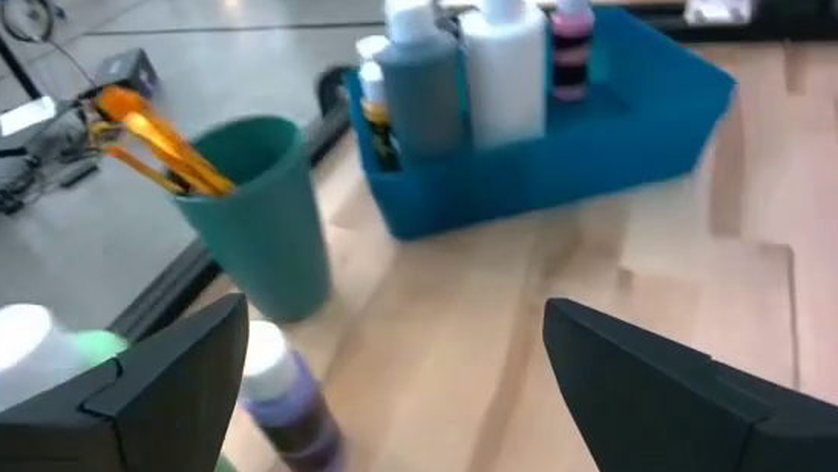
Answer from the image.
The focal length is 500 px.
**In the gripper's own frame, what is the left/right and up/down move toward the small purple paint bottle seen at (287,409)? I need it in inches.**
Move 1.5 inches left and 3.5 inches down.

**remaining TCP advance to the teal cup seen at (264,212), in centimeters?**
15.9 centimeters in the pointing direction.

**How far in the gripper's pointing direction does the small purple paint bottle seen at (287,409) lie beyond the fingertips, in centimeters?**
It's 7.7 centimeters.

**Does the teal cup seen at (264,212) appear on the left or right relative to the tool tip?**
I'd say left.

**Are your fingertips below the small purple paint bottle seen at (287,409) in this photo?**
No.

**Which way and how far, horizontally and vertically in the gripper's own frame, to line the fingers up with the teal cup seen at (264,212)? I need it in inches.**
The gripper should go 2.3 inches left and 1.1 inches down.

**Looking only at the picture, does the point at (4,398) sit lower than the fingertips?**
Yes.

